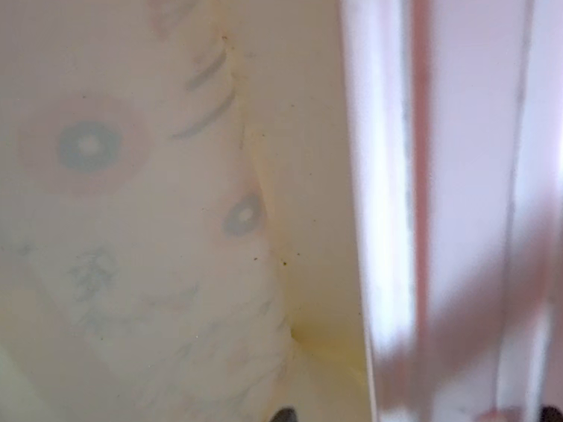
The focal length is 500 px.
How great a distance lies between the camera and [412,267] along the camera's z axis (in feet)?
0.249

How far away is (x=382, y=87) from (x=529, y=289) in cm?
3.9

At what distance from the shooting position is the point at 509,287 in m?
0.075

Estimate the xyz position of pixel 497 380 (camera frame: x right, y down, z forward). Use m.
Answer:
(0.037, 0.027, 0.083)

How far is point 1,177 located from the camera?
0.487 feet

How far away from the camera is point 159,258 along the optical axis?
0.608 ft

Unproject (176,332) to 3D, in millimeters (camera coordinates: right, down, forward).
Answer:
(-34, 39, 200)

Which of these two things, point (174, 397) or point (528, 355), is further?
point (174, 397)

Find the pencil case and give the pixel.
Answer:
(467,104)

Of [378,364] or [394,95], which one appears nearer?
[394,95]

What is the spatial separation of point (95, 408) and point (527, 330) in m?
0.146

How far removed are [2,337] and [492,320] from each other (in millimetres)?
132

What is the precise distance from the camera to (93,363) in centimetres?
18.0

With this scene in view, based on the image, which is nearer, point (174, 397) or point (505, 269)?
point (505, 269)

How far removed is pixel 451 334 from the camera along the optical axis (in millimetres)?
80

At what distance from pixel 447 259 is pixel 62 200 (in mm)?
119

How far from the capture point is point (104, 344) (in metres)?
0.181

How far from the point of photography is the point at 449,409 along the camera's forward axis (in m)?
0.087
